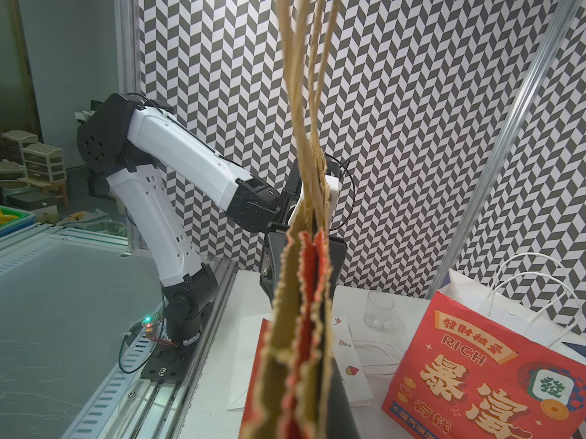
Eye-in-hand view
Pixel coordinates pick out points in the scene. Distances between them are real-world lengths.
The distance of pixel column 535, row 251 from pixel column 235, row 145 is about 76.2 cm.
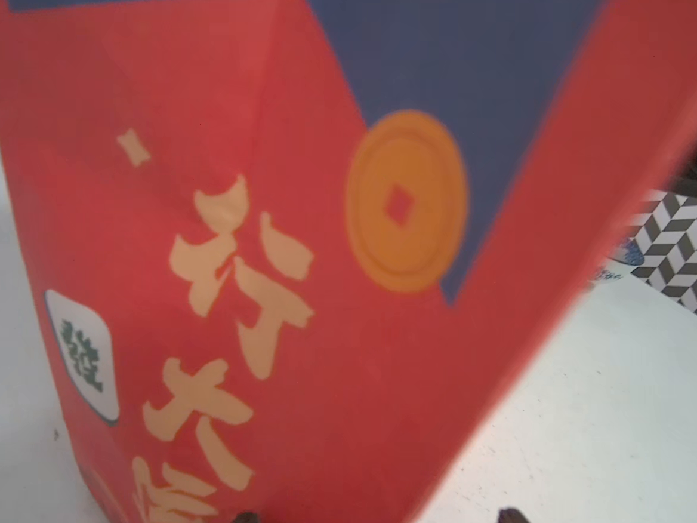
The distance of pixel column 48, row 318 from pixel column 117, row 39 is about 7.7 cm.
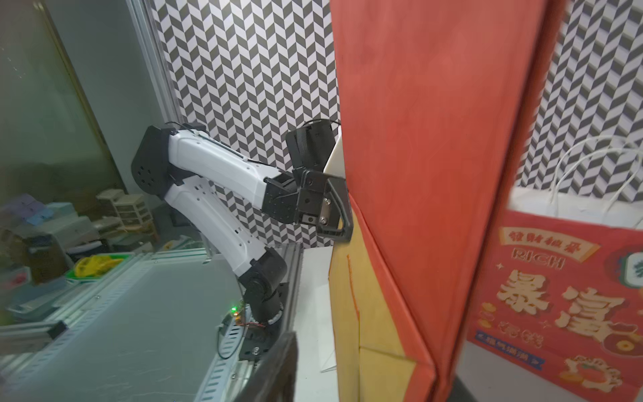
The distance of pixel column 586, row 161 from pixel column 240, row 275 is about 79.7 cm.
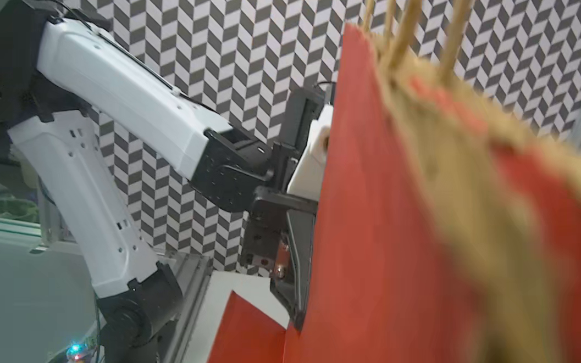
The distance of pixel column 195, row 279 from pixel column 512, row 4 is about 74.8 cm.
